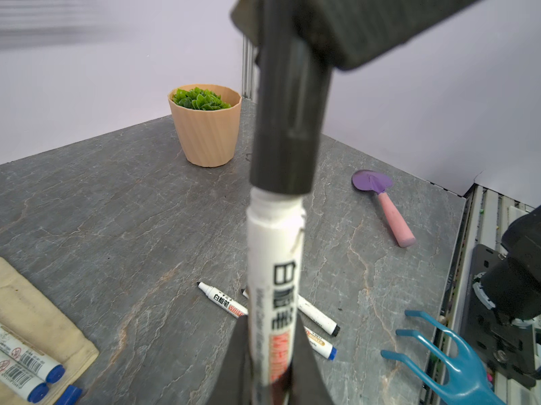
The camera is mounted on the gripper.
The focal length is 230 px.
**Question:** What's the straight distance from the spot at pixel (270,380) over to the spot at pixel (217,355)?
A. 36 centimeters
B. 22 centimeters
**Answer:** B

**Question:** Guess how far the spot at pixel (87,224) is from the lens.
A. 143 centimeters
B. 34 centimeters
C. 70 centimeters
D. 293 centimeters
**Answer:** B

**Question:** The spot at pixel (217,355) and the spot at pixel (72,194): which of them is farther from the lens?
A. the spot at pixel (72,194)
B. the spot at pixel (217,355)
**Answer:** A

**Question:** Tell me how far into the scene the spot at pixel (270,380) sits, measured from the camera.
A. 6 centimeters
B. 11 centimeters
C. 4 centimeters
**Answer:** A

